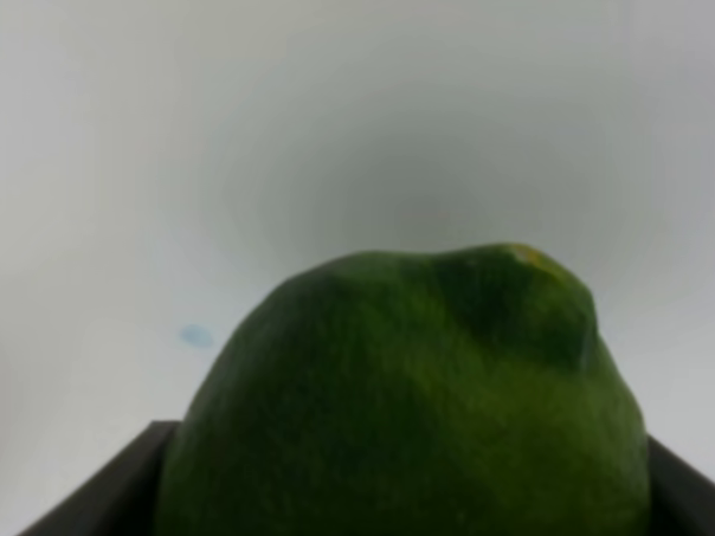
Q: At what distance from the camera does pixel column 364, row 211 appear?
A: about 17cm
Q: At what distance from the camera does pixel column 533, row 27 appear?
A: about 15cm
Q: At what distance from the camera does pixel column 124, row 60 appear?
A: about 16cm
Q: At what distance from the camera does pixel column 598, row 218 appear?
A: about 16cm
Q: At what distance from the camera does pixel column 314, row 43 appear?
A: about 15cm
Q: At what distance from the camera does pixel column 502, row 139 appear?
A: about 16cm
